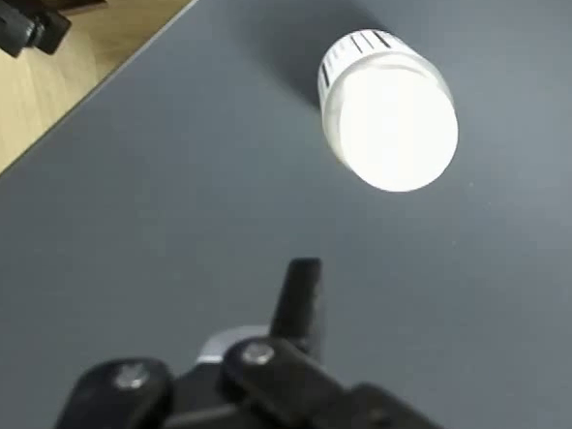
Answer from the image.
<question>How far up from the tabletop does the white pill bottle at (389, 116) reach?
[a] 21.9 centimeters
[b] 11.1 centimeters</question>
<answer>b</answer>
